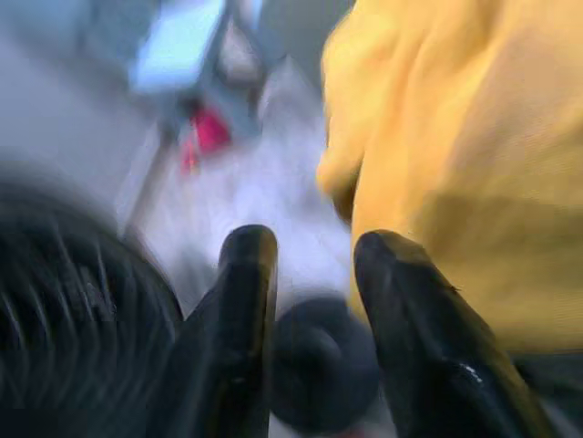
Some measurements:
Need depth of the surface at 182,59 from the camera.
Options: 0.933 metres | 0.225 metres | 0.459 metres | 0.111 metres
0.933 metres

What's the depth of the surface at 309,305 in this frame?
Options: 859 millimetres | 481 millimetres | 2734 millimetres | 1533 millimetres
859 millimetres

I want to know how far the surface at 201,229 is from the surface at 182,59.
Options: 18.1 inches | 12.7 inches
18.1 inches

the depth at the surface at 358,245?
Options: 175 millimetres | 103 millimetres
103 millimetres

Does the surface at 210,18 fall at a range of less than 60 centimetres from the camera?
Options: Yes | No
No

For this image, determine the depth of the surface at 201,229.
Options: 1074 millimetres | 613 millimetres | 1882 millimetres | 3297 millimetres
1074 millimetres

